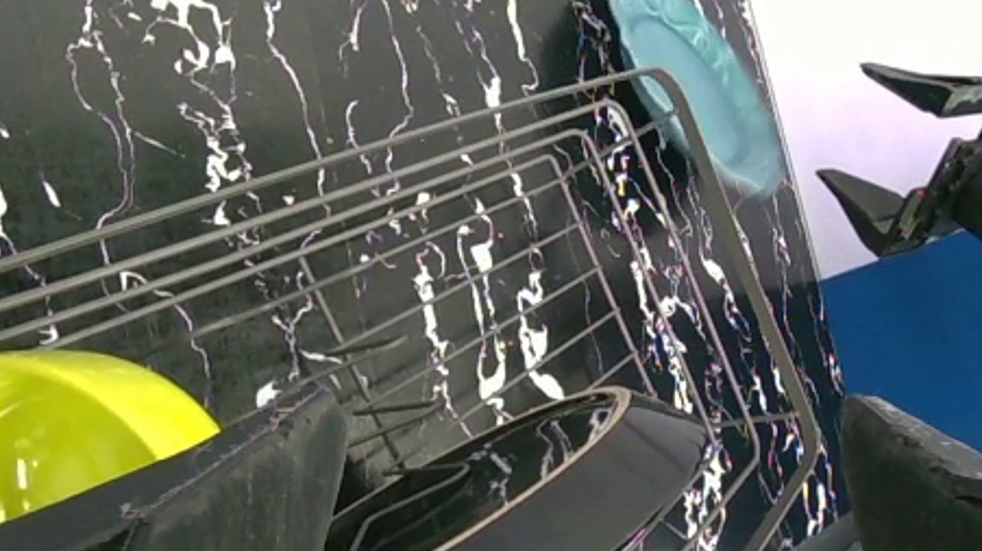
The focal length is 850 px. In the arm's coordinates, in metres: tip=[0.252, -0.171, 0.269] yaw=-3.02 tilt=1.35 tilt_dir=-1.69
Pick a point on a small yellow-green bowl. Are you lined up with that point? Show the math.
Small yellow-green bowl: at (20, 432)
Where the gripper would land if lowered vertically: (77, 513)
Gap right in the picture ≈ -0.039 m
Gap up in the picture ≈ 0.015 m
Picture right, in the arm's axes = (cos(yaw), sin(yaw)) = (cos(-3.02), sin(-3.02)) = (-0.993, -0.121)
Picture up, in the arm's axes = (-sin(yaw), cos(yaw)) = (0.121, -0.993)
Move = gap right · picture right + gap up · picture up = -0.039 · (-0.993, -0.121) + 0.015 · (0.121, -0.993) = (0.041, -0.010) m
Goal = tip + move = (0.252, -0.171) + (0.041, -0.010) = (0.293, -0.181) m
Length of the move = √(0.041² + (-0.010)²) = 0.042 m
Lined up (within 0.02 m)? 0.042 ≥ 0.02, so no
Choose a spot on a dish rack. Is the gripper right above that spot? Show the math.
Dish rack: at (440, 268)
Where the gripper would land if lowered vertically: (77, 513)
Gap right in the picture ≈ 0.152 m
Gap up in the picture ≈ 0.148 m
Picture right, in the arm's axes = (cos(yaw), sin(yaw)) = (cos(-3.02), sin(-3.02)) = (-0.993, -0.121)
Picture up, in the arm's axes = (-sin(yaw), cos(yaw)) = (0.121, -0.993)
Move = gap right · picture right + gap up · picture up = 0.152 · (-0.993, -0.121) + 0.148 · (0.121, -0.993) = (-0.133, -0.165) m
Goal = tip + move = (0.252, -0.171) + (-0.133, -0.165) = (0.119, -0.336) m
Length of the move = √((-0.133)² + (-0.165)²) = 0.212 m
Lined up (within 0.02 m)? 0.212 ≥ 0.02, so no
